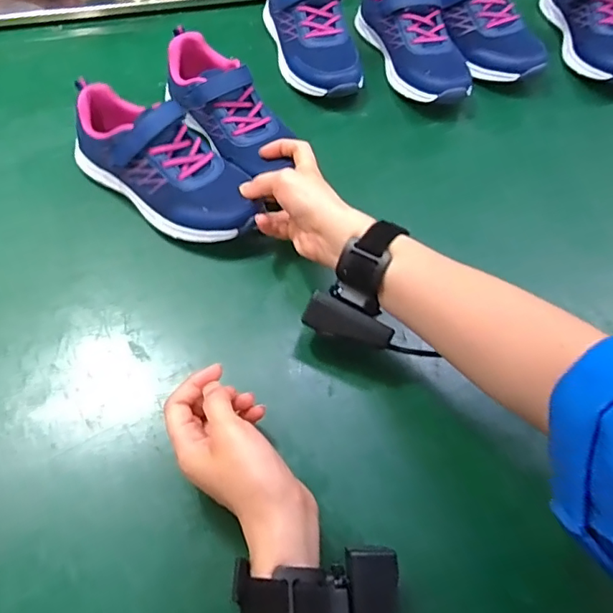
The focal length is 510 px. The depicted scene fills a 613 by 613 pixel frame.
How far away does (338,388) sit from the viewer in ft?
1.468

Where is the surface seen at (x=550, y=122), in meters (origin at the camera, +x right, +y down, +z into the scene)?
(0.277, -0.217, 0.615)

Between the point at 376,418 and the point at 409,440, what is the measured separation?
2.8cm

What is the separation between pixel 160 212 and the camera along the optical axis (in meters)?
0.473

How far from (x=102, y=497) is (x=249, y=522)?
0.131 meters

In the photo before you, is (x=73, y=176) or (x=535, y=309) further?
(x=73, y=176)

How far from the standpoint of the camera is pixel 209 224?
1.502 ft

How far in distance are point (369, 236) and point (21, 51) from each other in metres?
0.544

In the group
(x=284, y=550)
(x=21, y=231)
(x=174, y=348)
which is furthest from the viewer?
(x=21, y=231)

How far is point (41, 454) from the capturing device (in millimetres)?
388

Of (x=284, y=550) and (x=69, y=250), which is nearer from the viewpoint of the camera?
(x=284, y=550)

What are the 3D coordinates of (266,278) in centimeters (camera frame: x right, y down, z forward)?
(-4.1, -2.9, 48.8)

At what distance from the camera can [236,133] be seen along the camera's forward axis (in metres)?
0.496

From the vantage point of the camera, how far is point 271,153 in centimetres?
48.8

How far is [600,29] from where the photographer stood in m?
0.641

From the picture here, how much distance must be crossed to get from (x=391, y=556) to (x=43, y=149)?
20.48 inches

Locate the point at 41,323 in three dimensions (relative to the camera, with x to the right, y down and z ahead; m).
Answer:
(-0.240, 0.015, 0.438)

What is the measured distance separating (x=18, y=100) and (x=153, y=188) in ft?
0.888

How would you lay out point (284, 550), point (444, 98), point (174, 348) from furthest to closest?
1. point (444, 98)
2. point (174, 348)
3. point (284, 550)

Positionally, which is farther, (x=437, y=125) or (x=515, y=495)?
(x=437, y=125)

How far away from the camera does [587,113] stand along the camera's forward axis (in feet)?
2.108

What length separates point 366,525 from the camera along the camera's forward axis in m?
0.406

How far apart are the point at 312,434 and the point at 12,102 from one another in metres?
0.519
